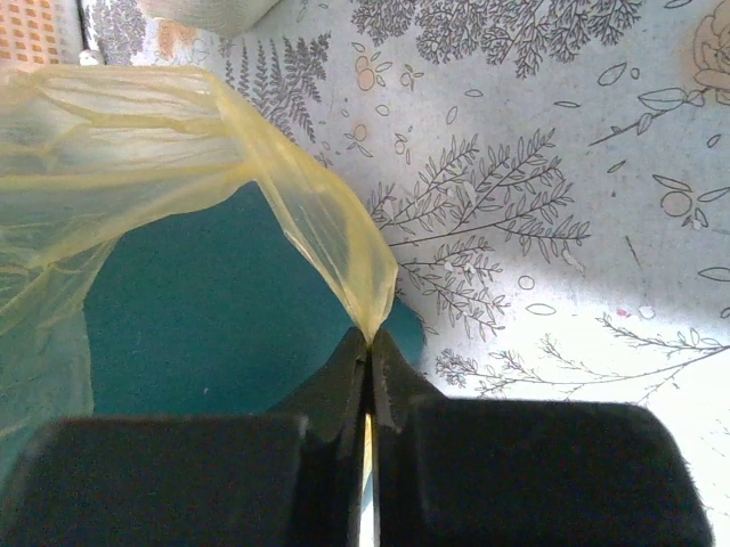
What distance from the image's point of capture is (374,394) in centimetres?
8.8

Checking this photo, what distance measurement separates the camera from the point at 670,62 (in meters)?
0.125

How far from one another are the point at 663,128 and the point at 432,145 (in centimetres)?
8.4

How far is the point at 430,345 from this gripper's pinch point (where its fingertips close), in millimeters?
68

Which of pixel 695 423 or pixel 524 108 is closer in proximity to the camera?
pixel 695 423

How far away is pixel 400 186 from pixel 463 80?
0.053 meters

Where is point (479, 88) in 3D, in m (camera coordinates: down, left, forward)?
(-0.073, -0.043, 0.168)

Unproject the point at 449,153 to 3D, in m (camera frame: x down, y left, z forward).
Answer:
(-0.052, -0.034, 0.183)

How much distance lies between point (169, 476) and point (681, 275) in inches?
5.88

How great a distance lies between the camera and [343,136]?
225mm

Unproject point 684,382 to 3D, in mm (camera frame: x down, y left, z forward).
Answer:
(32, -99, 136)

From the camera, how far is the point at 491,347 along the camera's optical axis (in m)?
0.186

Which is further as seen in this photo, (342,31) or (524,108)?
(342,31)

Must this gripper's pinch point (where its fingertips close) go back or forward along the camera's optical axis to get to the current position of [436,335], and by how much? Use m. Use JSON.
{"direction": "forward", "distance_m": 0.056}

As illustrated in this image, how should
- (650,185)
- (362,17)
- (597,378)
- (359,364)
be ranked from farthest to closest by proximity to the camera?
(362,17) → (597,378) → (650,185) → (359,364)

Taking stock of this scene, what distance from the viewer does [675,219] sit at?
13.0cm

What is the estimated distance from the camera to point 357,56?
208mm

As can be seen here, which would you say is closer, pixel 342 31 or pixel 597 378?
pixel 597 378

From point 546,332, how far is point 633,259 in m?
0.041

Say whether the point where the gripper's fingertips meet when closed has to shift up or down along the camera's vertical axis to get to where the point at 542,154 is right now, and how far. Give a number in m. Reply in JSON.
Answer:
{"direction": "up", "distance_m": 0.063}

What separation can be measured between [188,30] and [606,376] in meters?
0.345

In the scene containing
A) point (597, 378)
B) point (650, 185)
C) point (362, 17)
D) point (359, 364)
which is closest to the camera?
point (359, 364)

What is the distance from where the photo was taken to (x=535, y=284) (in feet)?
0.546

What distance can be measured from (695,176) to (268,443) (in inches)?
5.66

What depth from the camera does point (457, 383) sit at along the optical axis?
20.2 centimetres

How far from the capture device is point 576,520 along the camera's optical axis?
29 mm

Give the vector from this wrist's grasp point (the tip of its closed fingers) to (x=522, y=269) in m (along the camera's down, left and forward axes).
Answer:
(-0.022, -0.060, 0.019)
